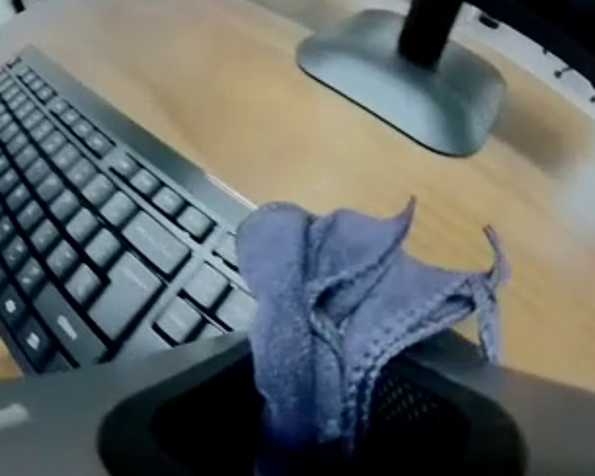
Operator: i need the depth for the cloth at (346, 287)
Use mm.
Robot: approximately 87 mm
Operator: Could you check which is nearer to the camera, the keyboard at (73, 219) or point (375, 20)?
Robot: the keyboard at (73, 219)
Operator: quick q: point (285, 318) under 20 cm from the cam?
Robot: yes
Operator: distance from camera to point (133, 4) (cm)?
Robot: approximately 26.3 cm
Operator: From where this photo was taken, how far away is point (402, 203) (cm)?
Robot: approximately 18.1 cm
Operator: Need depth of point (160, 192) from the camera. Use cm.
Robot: approximately 14.7 cm
